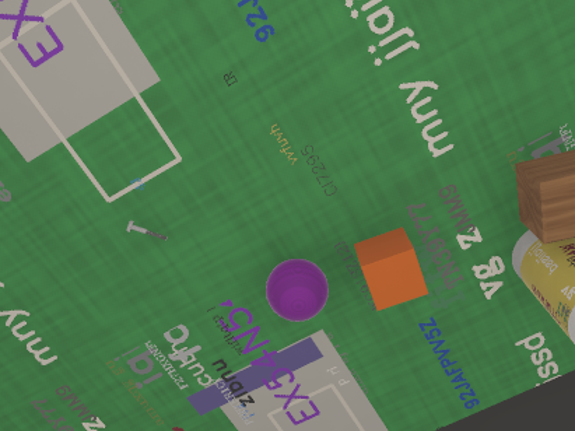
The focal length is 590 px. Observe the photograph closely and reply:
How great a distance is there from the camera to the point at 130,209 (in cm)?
37.0

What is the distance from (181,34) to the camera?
0.332m

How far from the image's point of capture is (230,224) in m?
0.376

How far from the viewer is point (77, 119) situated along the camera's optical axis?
0.348 metres

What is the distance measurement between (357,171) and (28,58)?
20.2 centimetres

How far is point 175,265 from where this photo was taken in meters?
0.386

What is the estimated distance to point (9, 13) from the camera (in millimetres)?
325

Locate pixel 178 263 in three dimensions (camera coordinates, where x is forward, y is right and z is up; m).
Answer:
(0.386, -0.072, -0.032)

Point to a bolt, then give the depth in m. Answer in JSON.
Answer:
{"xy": [144, 231], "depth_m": 0.371}

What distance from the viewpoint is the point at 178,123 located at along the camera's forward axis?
0.351 metres

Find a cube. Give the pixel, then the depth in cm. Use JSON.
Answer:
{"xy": [391, 269], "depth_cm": 35.4}

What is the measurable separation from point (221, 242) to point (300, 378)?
12.1cm

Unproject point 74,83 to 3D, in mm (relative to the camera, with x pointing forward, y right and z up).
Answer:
(340, -123, 76)

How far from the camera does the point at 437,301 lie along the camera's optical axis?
40.2 centimetres

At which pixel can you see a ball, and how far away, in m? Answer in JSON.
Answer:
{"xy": [297, 290], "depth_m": 0.353}

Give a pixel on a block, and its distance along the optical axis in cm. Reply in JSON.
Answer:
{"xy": [564, 195], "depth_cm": 33.3}
